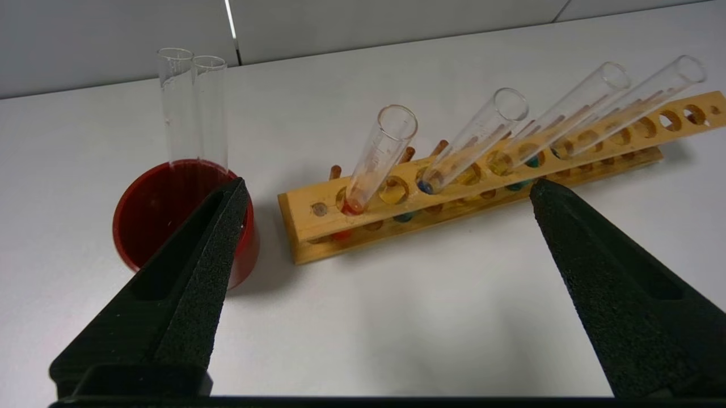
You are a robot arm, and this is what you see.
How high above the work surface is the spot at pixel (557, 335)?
roughly 0.000 m
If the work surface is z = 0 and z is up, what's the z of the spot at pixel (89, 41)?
roughly 0.051 m
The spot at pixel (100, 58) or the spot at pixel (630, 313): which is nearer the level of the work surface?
the spot at pixel (100, 58)
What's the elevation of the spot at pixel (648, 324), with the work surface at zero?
roughly 0.249 m
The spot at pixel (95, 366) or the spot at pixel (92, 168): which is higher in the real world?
the spot at pixel (95, 366)
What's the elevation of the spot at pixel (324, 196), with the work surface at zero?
roughly 0.089 m
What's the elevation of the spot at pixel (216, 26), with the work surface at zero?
roughly 0.052 m
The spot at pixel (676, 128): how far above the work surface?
roughly 0.080 m
